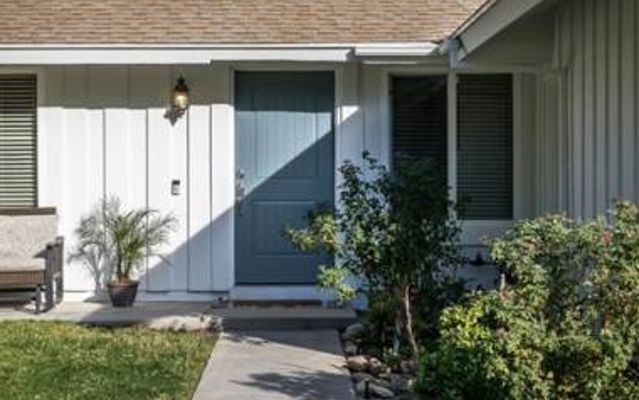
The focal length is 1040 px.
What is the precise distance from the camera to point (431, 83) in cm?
1023

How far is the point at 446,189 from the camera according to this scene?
24.1ft

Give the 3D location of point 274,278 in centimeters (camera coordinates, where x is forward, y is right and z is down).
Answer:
(1020, -44, 77)

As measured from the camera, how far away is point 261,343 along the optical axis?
810 cm

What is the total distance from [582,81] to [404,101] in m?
2.73

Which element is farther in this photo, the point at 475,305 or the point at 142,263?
the point at 142,263

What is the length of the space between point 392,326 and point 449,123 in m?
3.00

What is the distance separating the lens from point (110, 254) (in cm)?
1006

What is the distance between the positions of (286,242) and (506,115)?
251 centimetres

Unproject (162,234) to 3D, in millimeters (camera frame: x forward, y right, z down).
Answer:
(9982, -1518, 331)

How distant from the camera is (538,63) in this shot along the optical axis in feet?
31.8

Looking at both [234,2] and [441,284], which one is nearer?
[441,284]

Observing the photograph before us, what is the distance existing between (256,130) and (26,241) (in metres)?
2.44

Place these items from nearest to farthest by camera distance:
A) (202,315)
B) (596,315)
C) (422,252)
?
(596,315) < (422,252) < (202,315)

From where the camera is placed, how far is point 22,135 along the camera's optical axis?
998cm

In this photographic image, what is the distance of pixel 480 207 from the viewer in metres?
10.2

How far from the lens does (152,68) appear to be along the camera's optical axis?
10005 millimetres

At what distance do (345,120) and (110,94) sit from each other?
2.31 metres

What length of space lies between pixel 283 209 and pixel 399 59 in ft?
6.09

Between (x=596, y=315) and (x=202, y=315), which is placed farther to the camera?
(x=202, y=315)

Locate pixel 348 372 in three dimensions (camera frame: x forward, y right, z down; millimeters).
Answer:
(7037, 197, 1160)

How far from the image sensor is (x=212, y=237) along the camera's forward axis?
10.0m

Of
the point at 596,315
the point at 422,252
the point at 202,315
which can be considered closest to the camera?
the point at 596,315
